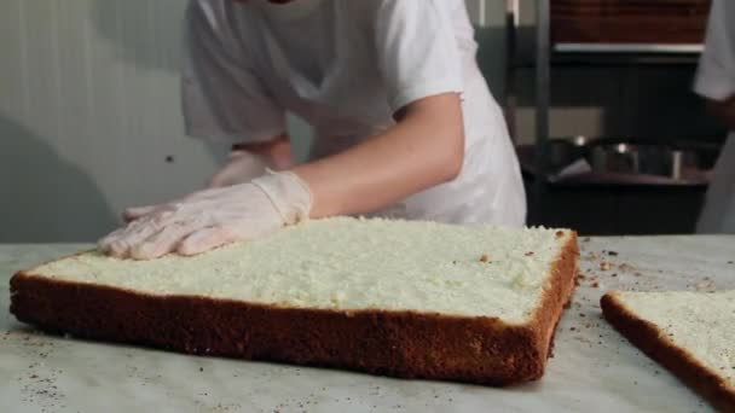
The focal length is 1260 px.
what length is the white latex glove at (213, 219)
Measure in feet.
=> close to 0.8 ft
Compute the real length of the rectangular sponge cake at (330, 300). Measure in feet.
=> Looks like 1.7 ft.
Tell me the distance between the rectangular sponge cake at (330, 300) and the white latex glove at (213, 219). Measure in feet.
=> ~0.8 ft
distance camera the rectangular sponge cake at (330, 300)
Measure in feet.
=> Around 3.7 ft.
